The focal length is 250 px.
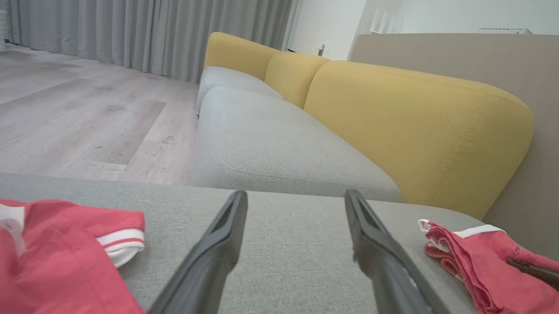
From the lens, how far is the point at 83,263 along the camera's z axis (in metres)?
0.169

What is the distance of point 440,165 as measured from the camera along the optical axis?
2.192 ft

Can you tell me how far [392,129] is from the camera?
85.0 cm

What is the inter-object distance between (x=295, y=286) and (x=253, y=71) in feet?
8.569

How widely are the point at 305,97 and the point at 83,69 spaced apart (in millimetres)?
2171

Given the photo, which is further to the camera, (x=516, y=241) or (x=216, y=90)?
(x=216, y=90)

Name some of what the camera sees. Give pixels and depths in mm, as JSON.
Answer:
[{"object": "wooden floor", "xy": [70, 110], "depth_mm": 1435}, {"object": "folded red garment", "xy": [478, 275], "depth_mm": 239}, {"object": "crumpled red shirt", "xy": [45, 275], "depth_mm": 155}, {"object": "grey-seated sofa", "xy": [274, 141], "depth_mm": 682}]

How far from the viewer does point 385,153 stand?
2.799 ft

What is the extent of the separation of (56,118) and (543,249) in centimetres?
205.7

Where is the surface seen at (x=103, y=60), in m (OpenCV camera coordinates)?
(-2.000, -1.100, 2.984)

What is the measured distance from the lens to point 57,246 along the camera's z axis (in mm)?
177

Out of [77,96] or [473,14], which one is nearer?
[473,14]

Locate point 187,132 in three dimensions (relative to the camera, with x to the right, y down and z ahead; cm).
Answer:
(-56.9, -15.0, 159.7)

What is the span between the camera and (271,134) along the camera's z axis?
2.397ft

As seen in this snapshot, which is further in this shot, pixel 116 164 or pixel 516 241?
pixel 116 164

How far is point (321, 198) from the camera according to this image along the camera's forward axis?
0.410m

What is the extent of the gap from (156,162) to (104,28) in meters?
2.653

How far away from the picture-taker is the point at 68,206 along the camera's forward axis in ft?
0.727
